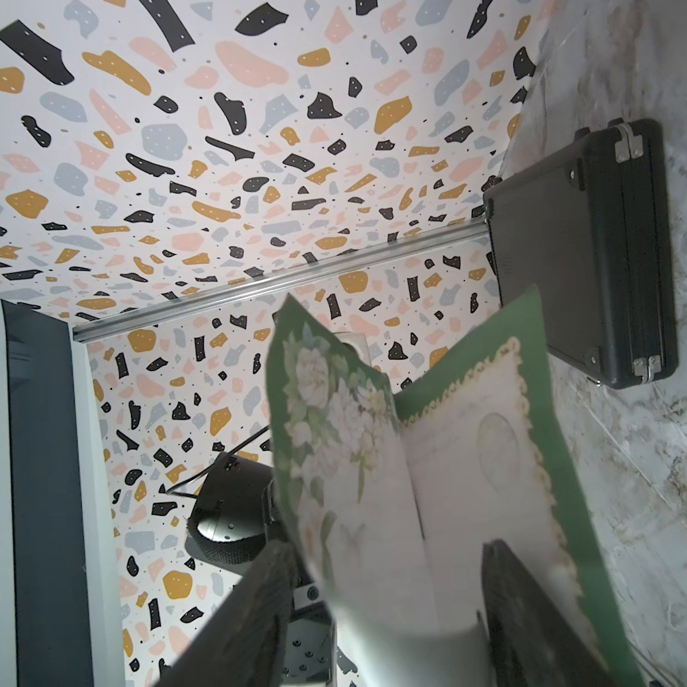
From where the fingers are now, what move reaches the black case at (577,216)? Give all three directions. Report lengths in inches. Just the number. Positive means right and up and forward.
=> [6.4, 1.1, 11.2]
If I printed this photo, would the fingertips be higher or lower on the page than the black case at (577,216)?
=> lower
